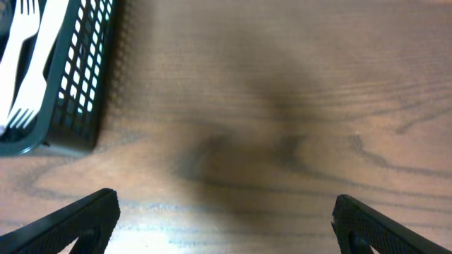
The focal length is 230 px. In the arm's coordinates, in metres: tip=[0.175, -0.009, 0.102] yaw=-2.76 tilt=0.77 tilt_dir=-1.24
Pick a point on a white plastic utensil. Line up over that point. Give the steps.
White plastic utensil: at (25, 109)
Going straight down, the gripper lands at: (217, 208)
Gap right in the image ≈ -0.179 m
Gap up in the image ≈ 0.085 m
Image right, in the arm's axes = (cos(yaw), sin(yaw)) = (cos(-2.76), sin(-2.76)) = (-0.928, -0.372)
Image up, in the arm's axes = (-sin(yaw), cos(yaw)) = (0.372, -0.928)
Move = gap right × image right + gap up × image up = -0.179 × (-0.928, -0.372) + 0.085 × (0.372, -0.928) = (0.198, -0.012) m
Goal = tip + move = (0.175, -0.009) + (0.198, -0.012) = (0.373, -0.021) m
Distance to move = √(0.198² + (-0.012)²) = 0.198 m
Lined up before the move (within 0.02 m)? 0.198 ≥ 0.02, so no
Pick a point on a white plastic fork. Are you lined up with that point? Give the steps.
White plastic fork: at (25, 20)
Going straight down, the gripper lands at: (217, 208)
Gap right in the image ≈ -0.204 m
Gap up in the image ≈ 0.184 m
Image right, in the arm's axes = (cos(yaw), sin(yaw)) = (cos(-2.76), sin(-2.76)) = (-0.928, -0.372)
Image up, in the arm's axes = (-sin(yaw), cos(yaw)) = (0.372, -0.928)
Move = gap right × image right + gap up × image up = -0.204 × (-0.928, -0.372) + 0.184 × (0.372, -0.928) = (0.258, -0.095) m
Goal = tip + move = (0.175, -0.009) + (0.258, -0.095) = (0.433, -0.104) m
Distance to move = √(0.258² + (-0.095)²) = 0.275 m
Lined up (within 0.02 m)? 0.275 ≥ 0.02, so no
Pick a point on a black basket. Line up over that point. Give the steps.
Black basket: at (61, 131)
Going straight down, the gripper lands at: (217, 208)
Gap right in the image ≈ -0.110 m
Gap up in the image ≈ 0.050 m
Image right, in the arm's axes = (cos(yaw), sin(yaw)) = (cos(-2.76), sin(-2.76)) = (-0.928, -0.372)
Image up, in the arm's axes = (-sin(yaw), cos(yaw)) = (0.372, -0.928)
Move = gap right × image right + gap up × image up = -0.110 × (-0.928, -0.372) + 0.050 × (0.372, -0.928) = (0.121, -0.005) m
Goal = tip + move = (0.175, -0.009) + (0.121, -0.005) = (0.296, -0.014) m
Distance to move = √(0.121² + (-0.005)²) = 0.121 m
Lined up before the move (within 0.02 m)? 0.121 ≥ 0.02, so no
